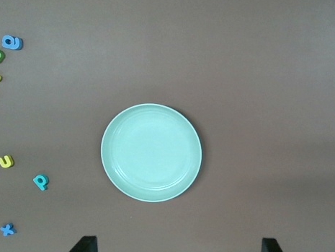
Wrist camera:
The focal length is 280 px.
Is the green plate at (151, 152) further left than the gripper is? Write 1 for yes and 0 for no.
1

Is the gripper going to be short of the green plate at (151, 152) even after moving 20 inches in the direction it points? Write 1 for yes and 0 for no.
0

